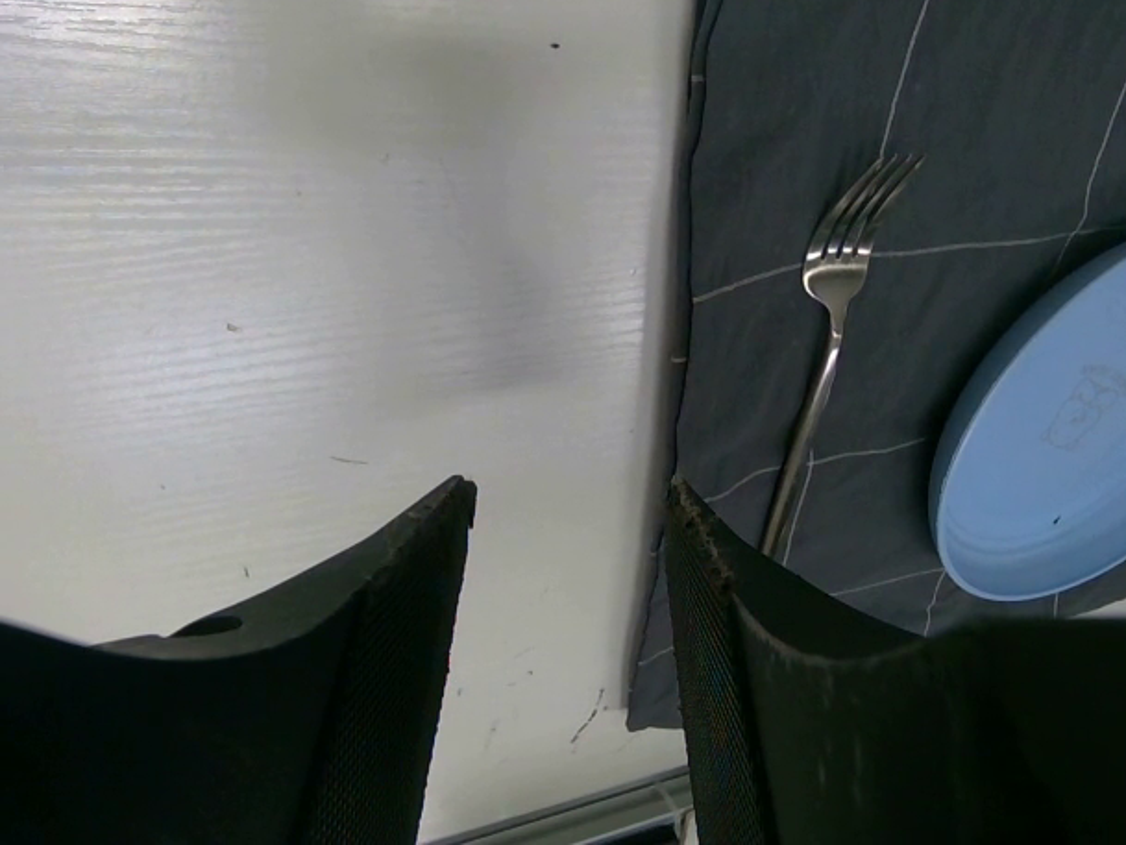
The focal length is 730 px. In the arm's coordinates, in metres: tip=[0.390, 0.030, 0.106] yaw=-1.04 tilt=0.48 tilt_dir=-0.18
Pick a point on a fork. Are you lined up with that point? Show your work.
Fork: pixel (836, 263)
Where the gripper would land: (479, 319)
Offset right in the image ≈ 0.124 m
Offset up in the image ≈ 0.007 m
Image right, in the arm's axes = (cos(yaw), sin(yaw)) = (cos(-1.04), sin(-1.04)) = (0.506, -0.862)
Image up, in the arm's axes = (-sin(yaw), cos(yaw)) = (0.862, 0.506)
Move = offset right × image right + offset up × image up = 0.124 × (0.506, -0.862) + 0.007 × (0.862, 0.506) = (0.069, -0.103) m
New position = tip + move = (0.390, 0.030) + (0.069, -0.103) = (0.459, -0.073) m
Distance to move = √(0.069² + (-0.103)²) = 0.124 m
Lined up (within 0.02 m)? 0.124 ≥ 0.02, so no
